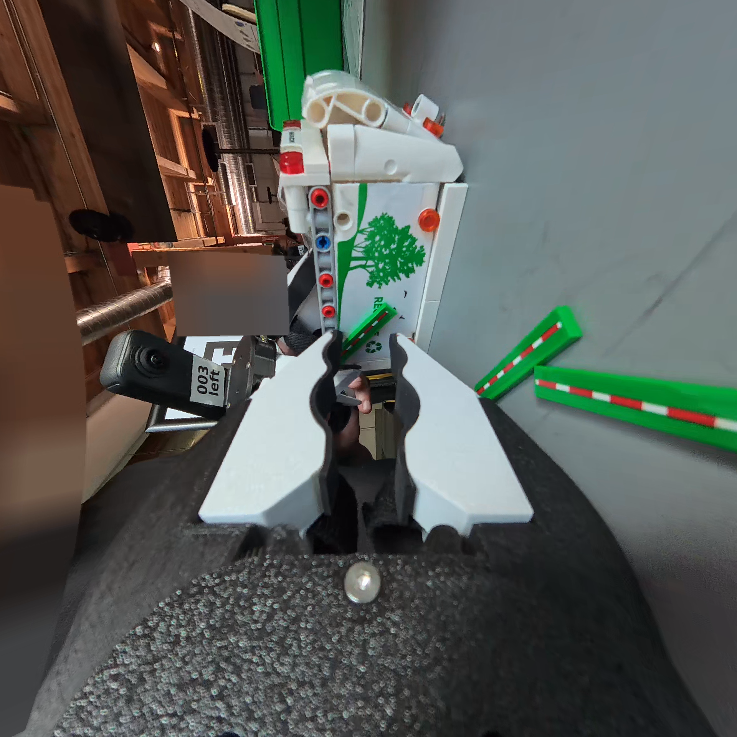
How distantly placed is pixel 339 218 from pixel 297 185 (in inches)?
0.75

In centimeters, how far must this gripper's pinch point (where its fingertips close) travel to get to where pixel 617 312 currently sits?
10.6

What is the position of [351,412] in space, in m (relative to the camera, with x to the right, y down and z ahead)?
(-0.017, 0.043, 0.304)

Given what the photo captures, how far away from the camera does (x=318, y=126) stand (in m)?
0.105

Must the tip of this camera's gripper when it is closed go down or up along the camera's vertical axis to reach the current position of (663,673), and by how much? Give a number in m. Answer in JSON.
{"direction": "down", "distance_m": 0.058}

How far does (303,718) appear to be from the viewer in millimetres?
37

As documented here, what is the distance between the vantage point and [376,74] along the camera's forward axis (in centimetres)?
23.5

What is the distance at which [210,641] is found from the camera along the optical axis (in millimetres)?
43

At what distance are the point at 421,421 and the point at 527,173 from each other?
0.230 ft

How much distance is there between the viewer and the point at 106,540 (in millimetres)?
252

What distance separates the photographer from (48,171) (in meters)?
3.112

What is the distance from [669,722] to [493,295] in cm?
9.1

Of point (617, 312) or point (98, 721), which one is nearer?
point (98, 721)

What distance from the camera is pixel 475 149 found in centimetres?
10.4

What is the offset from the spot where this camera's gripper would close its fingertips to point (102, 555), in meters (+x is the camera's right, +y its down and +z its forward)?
(-0.206, 0.161, 0.088)

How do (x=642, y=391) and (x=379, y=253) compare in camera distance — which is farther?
(x=379, y=253)

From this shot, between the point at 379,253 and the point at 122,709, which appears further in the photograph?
the point at 379,253

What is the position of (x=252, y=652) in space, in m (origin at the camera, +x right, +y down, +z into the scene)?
(-0.016, 0.039, 0.042)

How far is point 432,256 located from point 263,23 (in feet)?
1.518

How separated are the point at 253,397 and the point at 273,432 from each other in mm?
18

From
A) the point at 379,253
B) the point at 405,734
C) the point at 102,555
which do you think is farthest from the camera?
the point at 102,555

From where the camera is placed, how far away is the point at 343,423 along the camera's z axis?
0.893 ft

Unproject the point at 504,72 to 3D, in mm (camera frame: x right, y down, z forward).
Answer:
(38, -81, 85)

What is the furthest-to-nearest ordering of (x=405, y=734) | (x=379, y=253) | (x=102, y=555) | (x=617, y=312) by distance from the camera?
(x=102, y=555) → (x=379, y=253) → (x=617, y=312) → (x=405, y=734)

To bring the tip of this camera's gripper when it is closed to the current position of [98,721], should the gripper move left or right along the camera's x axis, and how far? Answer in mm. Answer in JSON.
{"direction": "left", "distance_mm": 32}

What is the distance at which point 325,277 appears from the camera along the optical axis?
12.9cm
